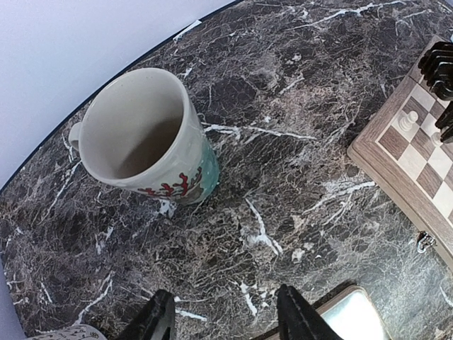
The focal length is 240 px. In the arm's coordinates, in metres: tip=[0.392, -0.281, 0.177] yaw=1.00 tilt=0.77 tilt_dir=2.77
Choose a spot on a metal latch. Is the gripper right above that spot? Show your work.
Metal latch: at (427, 241)
Where the gripper would land: (254, 269)
Error right in the picture ≈ 0.203 m
Error up in the picture ≈ 0.006 m
Picture right, in the arm's axes = (cos(yaw), sin(yaw)) = (cos(1.00), sin(1.00)) = (0.540, 0.841)
Picture up, in the arm's axes = (-sin(yaw), cos(yaw)) = (-0.841, 0.540)
Move = error right × picture right + error up × picture up = 0.203 × (0.540, 0.841) + 0.006 × (-0.841, 0.540) = (0.105, 0.174) m
Goal = tip + move = (0.392, -0.281) + (0.105, 0.174) = (0.497, -0.107) m
Length of the move = √(0.105² + 0.174²) = 0.203 m
Lined up (within 0.02 m)? 0.203 ≥ 0.02, so no
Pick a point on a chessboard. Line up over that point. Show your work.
Chessboard: at (411, 166)
Where the gripper would land: (254, 269)
Error right in the picture ≈ 0.184 m
Error up in the picture ≈ 0.089 m
Picture right, in the arm's axes = (cos(yaw), sin(yaw)) = (cos(1.00), sin(1.00)) = (0.540, 0.841)
Picture up, in the arm's axes = (-sin(yaw), cos(yaw)) = (-0.841, 0.540)
Move = error right × picture right + error up × picture up = 0.184 × (0.540, 0.841) + 0.089 × (-0.841, 0.540) = (0.025, 0.203) m
Goal = tip + move = (0.392, -0.281) + (0.025, 0.203) = (0.417, -0.078) m
Length of the move = √(0.025² + 0.203²) = 0.205 m
Lined up before the move (within 0.02 m)? 0.205 ≥ 0.02, so no
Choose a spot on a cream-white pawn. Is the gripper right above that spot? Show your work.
Cream-white pawn: at (408, 120)
Where the gripper would land: (254, 269)
Error right in the picture ≈ 0.185 m
Error up in the picture ≈ 0.137 m
Picture right, in the arm's axes = (cos(yaw), sin(yaw)) = (cos(1.00), sin(1.00)) = (0.540, 0.841)
Picture up, in the arm's axes = (-sin(yaw), cos(yaw)) = (-0.841, 0.540)
Move = error right × picture right + error up × picture up = 0.185 × (0.540, 0.841) + 0.137 × (-0.841, 0.540) = (-0.015, 0.230) m
Goal = tip + move = (0.392, -0.281) + (-0.015, 0.230) = (0.377, -0.051) m
Length of the move = √((-0.015)² + 0.230²) = 0.230 m
Lined up (within 0.02 m)? 0.230 ≥ 0.02, so no
